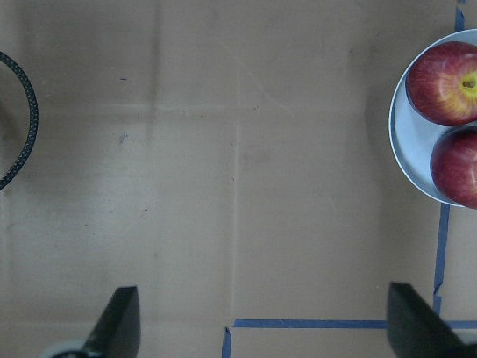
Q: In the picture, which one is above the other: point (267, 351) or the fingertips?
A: The fingertips.
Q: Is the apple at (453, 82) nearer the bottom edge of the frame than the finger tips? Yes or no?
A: No.
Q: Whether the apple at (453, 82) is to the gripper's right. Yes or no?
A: Yes.
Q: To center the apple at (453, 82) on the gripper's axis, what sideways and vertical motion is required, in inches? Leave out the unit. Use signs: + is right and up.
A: (7.2, 3.6)
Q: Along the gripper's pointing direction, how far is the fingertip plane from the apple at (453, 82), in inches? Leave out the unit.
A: 8.3
